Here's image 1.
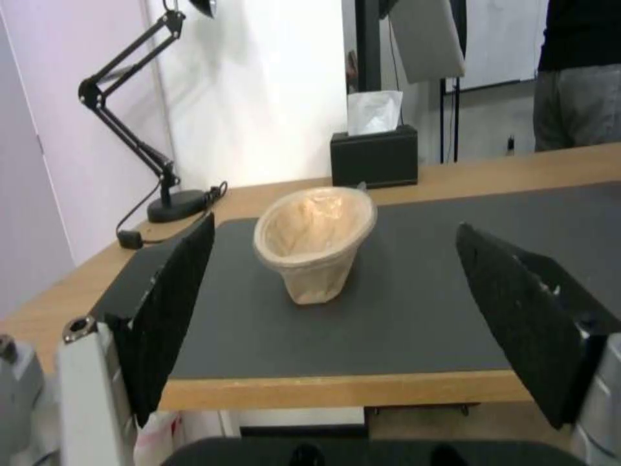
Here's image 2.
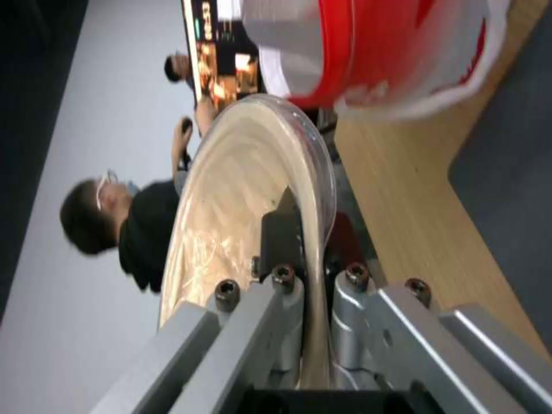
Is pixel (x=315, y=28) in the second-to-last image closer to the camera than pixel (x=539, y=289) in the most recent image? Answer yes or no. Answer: no
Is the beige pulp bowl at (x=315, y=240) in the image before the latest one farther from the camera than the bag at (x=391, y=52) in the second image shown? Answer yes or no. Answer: yes
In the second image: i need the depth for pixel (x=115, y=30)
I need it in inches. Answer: 156.5 in
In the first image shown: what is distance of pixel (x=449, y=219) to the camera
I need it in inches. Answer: 21.1 in
